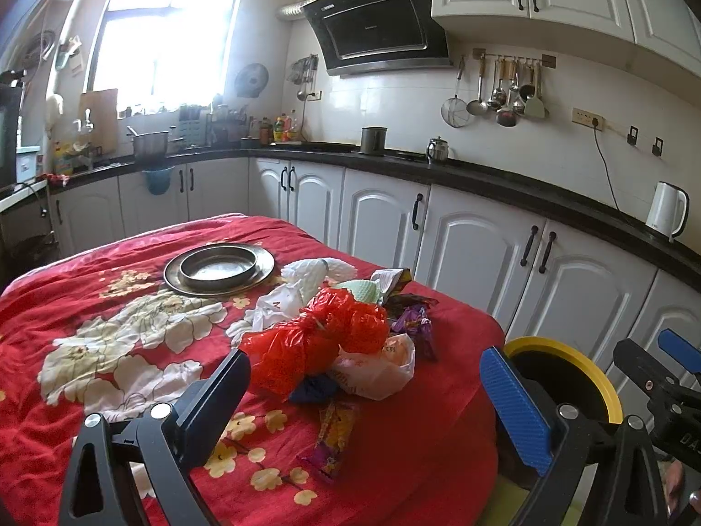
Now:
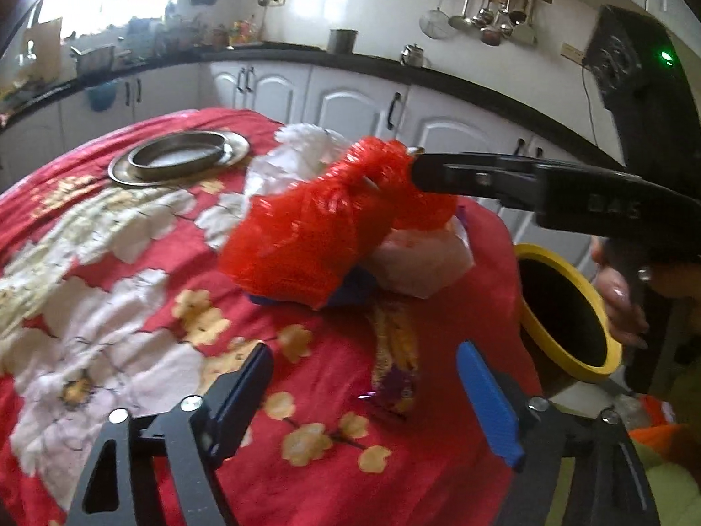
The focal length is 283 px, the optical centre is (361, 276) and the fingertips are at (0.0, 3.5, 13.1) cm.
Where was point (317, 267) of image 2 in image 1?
[281, 379]
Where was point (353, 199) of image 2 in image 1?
[306, 337]
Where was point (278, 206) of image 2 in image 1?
[262, 343]
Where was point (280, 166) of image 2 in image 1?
[276, 302]
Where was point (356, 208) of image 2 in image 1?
[307, 344]
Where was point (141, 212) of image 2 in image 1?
[187, 318]
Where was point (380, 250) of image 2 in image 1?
[338, 366]
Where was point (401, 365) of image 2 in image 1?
[329, 443]
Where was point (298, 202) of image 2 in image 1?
[270, 340]
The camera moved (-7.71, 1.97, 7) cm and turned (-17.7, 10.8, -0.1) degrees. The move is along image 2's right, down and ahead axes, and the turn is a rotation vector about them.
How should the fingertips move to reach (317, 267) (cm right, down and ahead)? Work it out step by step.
Same point in image 1: (281, 379)
Lens distortion: too large to triangulate
Estimated depth ≈ 13.2 cm
Right of the camera = (x - centre x) * depth / focal length = (317 - 361) * 13.2 / 283 = -2.1 cm
Down from the camera = (y - centre y) * depth / focal length = (267 - 276) * 13.2 / 283 = -0.4 cm
Offset = (right, down, depth) - fingertips = (-2.1, -0.4, 13.2) - (0.0, 3.5, 13.1) = (-2.1, -3.9, 0.1) cm
Between the fingers? no
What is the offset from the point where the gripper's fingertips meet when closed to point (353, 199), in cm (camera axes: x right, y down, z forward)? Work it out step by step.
Same point in image 1: (306, 337)
Lens distortion: small
Corrected for the turn = (306, 337) rotated by (17.7, -10.8, 0.1) degrees = (249, 249)
Parallax in x = 249 - 353 = -104 px
Pixels from centre = 249 - 361 = -112 px
Depth = (focal length * move right - pixels from centre * move ahead) / parallax = (283 * (-7.71) - (-112) * 7) / (-104) = (-2181.93 - (-784)) / (-104) = -1397.93 / (-104) = 13.4 cm
Right of the camera = (x - centre x) * depth / focal length = (353 - 361) * 13.4 / 283 = -0.4 cm
Down from the camera = (y - centre y) * depth / focal length = (199 - 276) * 13.4 / 283 = -3.6 cm
Offset = (right, down, depth) - fingertips = (-0.4, -3.6, 13.4) - (0.0, 3.5, 13.1) = (-0.4, -7.1, 0.3) cm
Between the fingers? no
